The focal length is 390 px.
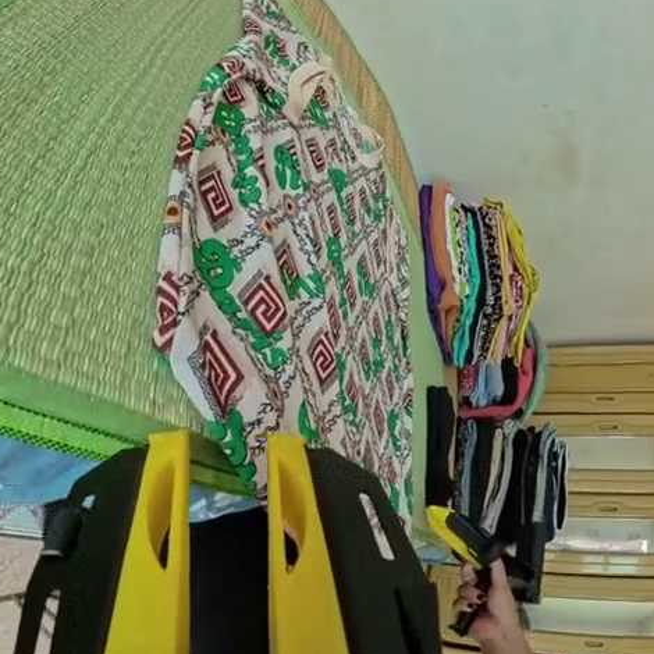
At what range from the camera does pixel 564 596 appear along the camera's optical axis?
5.596 ft

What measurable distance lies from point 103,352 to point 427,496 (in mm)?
1004

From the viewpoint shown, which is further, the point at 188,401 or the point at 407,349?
the point at 407,349

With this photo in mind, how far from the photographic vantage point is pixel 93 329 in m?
0.202

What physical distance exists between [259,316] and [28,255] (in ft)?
0.687

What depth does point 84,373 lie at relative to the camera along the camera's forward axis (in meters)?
0.188

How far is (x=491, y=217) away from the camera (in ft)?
4.669

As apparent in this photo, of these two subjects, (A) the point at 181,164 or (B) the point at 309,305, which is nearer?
(A) the point at 181,164

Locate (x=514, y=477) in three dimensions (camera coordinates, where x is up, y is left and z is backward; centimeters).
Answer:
(-62.6, -90.1, -166.7)

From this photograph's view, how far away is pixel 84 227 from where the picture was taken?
0.213m

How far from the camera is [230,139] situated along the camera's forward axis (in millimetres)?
393

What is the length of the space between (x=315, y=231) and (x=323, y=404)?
238 millimetres

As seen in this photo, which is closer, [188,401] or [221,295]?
[188,401]

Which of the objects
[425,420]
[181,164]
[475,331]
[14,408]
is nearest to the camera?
[14,408]

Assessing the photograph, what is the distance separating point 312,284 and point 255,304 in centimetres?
14.0

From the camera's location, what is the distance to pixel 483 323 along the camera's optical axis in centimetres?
135.7

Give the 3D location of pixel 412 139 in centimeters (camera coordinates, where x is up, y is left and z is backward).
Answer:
(69.1, -33.2, -141.6)

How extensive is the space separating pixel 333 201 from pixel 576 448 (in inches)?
86.81

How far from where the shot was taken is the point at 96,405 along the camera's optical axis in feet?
0.620

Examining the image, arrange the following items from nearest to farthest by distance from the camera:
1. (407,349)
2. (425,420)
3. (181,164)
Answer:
(181,164), (407,349), (425,420)

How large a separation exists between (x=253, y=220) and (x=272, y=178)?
0.336ft

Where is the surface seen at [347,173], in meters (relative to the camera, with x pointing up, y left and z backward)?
(0.290, -0.047, -0.745)

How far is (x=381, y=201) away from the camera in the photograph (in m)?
0.946
